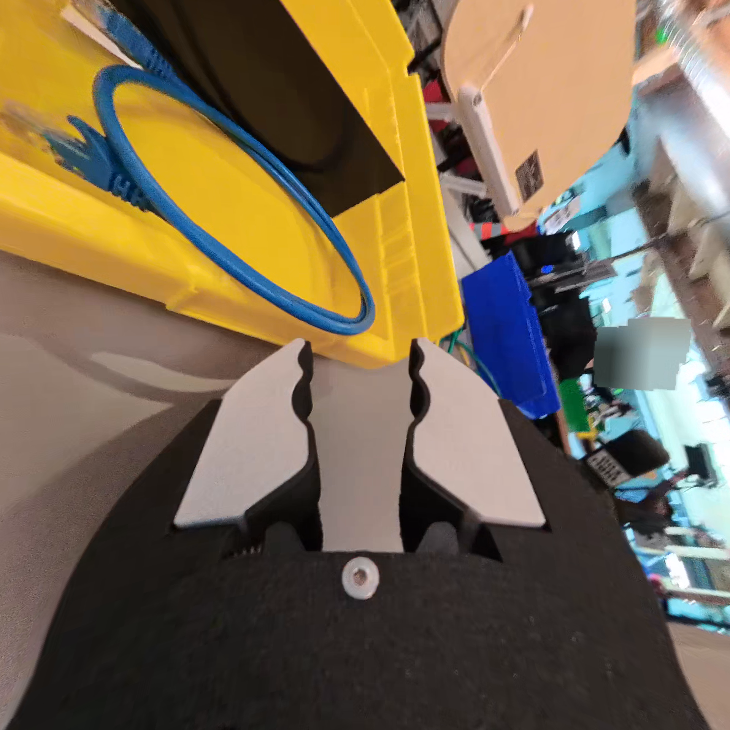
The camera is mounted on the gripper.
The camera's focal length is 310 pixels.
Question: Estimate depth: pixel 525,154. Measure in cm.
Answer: approx. 45.6 centimeters

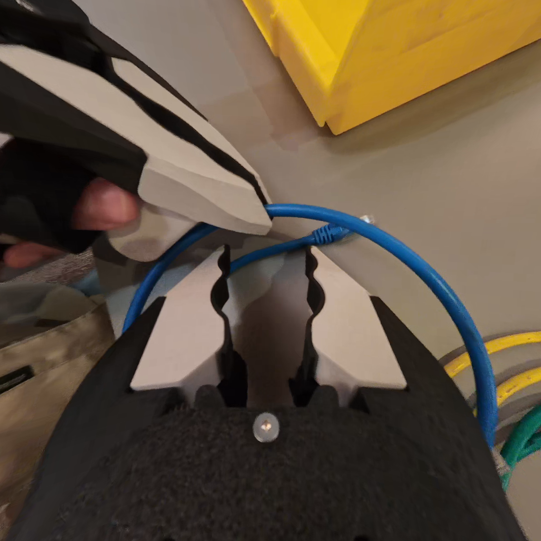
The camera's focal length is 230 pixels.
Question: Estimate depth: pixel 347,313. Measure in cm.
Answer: approx. 8.4 centimeters

